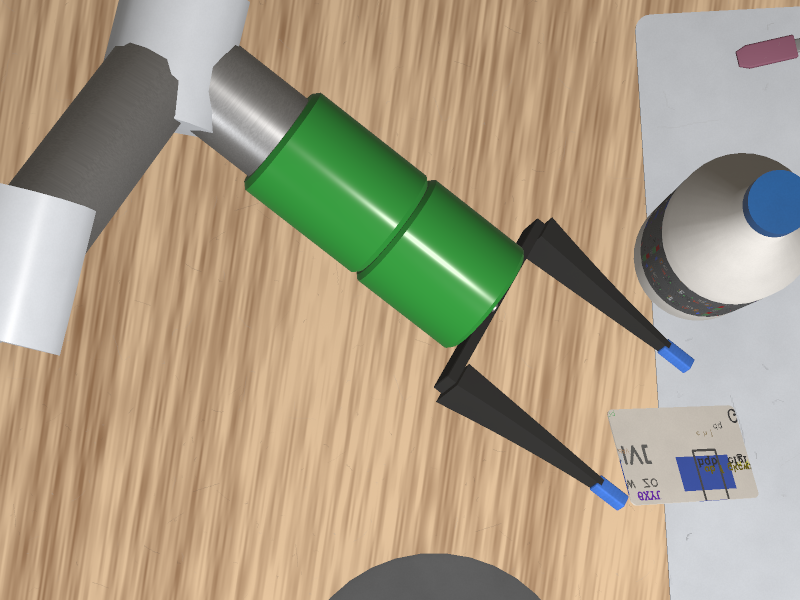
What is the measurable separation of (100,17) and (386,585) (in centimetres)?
38.0

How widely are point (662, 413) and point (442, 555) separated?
178 mm

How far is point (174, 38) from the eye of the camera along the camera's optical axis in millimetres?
1160

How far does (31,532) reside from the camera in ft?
4.490

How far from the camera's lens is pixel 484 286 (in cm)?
118.8

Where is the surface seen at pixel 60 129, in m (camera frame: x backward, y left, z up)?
(-1.131, 0.166, 0.083)

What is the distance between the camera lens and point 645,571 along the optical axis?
4.484 ft

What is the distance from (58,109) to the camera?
1.385 meters

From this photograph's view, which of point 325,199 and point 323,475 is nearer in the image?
point 325,199

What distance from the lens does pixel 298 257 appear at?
137.9 cm

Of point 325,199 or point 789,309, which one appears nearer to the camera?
point 325,199

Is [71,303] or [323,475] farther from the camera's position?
[323,475]

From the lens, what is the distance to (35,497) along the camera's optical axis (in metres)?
1.370

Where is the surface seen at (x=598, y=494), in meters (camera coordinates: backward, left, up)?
(-1.206, -0.103, -0.101)

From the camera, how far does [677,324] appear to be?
1.374m

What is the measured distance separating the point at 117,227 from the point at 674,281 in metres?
0.346

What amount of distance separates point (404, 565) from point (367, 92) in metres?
0.282
